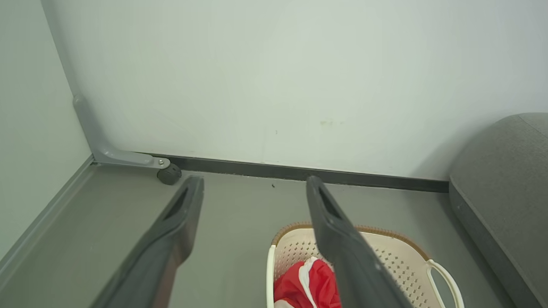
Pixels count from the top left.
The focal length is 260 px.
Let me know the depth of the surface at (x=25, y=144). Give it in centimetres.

roughly 44.1 centimetres

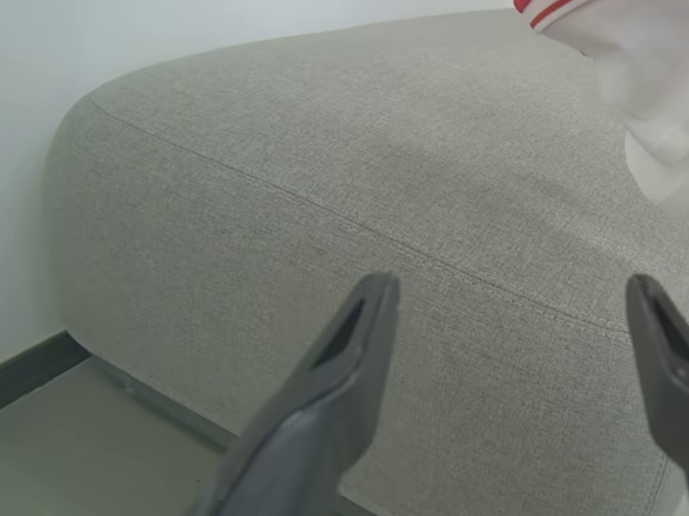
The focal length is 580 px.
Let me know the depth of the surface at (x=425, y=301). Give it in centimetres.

roughly 34.0 centimetres

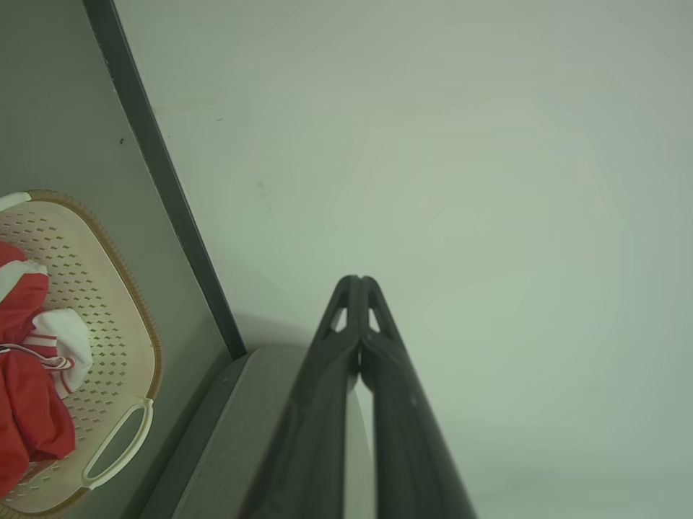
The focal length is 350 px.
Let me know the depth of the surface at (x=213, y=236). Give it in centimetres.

roughly 60.6 centimetres

